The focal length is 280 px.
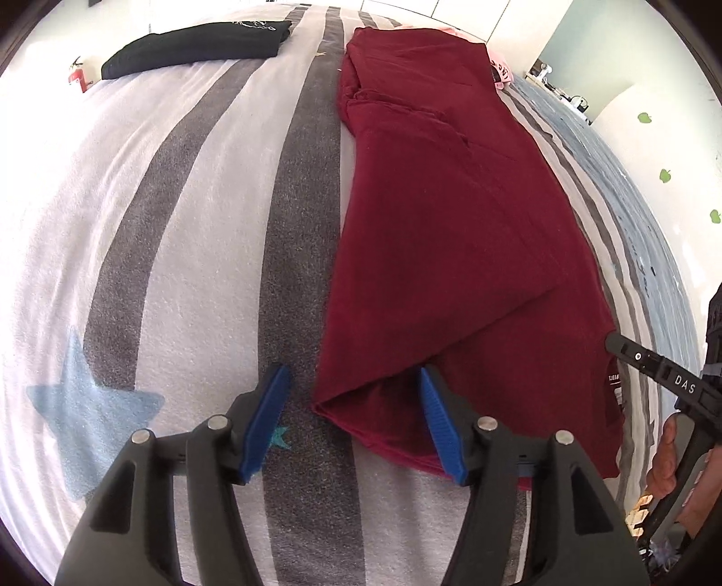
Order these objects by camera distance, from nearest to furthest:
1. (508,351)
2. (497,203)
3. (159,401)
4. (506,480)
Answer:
1. (506,480)
2. (159,401)
3. (508,351)
4. (497,203)

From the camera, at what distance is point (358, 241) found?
14.5 centimetres

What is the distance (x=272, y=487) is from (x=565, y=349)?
195 mm

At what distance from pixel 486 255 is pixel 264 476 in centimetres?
17.5

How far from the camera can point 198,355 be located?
0.116 metres

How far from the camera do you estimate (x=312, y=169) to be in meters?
0.182

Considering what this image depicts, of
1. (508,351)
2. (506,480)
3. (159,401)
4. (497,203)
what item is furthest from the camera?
(497,203)

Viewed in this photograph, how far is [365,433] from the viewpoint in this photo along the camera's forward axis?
10.9cm

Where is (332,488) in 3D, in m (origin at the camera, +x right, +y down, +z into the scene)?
(-0.010, 0.093, 0.104)

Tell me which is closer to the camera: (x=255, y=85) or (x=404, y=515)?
(x=404, y=515)

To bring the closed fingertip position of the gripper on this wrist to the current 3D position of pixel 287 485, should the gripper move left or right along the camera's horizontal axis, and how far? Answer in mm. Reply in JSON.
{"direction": "left", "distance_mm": 30}

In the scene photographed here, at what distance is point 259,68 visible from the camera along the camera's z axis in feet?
0.825

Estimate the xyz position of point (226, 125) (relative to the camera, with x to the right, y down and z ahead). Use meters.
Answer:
(-0.111, -0.143, 0.189)

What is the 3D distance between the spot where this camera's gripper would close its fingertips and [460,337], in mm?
57

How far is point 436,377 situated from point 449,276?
64 millimetres

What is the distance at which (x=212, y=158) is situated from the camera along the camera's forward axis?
0.554ft

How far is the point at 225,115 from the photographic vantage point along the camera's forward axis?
0.195 m

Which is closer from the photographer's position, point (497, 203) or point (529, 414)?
point (529, 414)

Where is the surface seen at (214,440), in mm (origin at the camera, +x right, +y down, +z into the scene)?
(-41, 44, 64)

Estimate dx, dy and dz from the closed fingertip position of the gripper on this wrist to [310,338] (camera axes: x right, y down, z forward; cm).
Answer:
(-2.1, -1.1, 0.3)

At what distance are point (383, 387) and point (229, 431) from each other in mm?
72

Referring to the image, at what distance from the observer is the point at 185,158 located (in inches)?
6.46

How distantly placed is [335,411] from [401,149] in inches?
6.92

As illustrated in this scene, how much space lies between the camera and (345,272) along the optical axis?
13.8 cm

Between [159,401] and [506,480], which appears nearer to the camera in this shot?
[506,480]

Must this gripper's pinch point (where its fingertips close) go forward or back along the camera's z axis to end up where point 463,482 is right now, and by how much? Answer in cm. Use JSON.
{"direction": "back", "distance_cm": 7.1}

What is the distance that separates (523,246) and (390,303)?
0.120m
